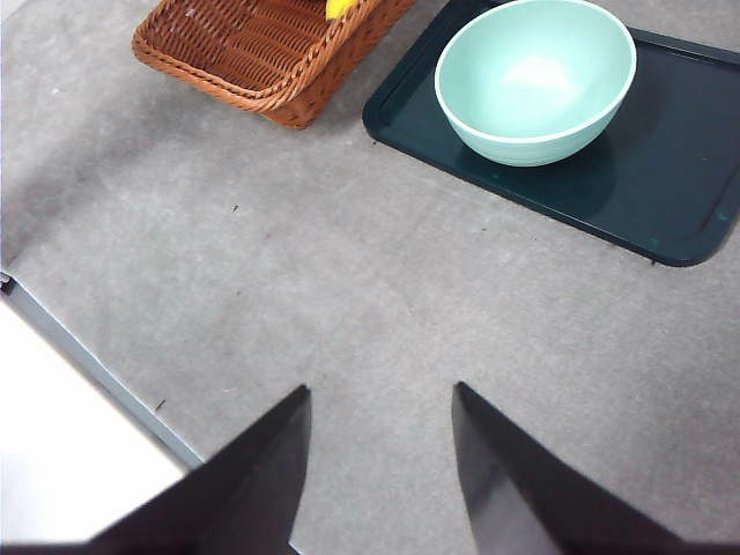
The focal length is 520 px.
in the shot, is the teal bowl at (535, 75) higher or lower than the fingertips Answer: Higher.
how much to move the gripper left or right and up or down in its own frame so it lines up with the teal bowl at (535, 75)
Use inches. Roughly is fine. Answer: Right by 4 inches; up by 3 inches.
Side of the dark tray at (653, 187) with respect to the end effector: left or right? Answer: Right.
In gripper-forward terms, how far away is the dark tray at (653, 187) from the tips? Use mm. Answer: 221 millimetres.
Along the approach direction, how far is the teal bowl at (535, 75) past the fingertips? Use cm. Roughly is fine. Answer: 30 centimetres.
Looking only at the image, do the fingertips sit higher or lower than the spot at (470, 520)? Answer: Higher.
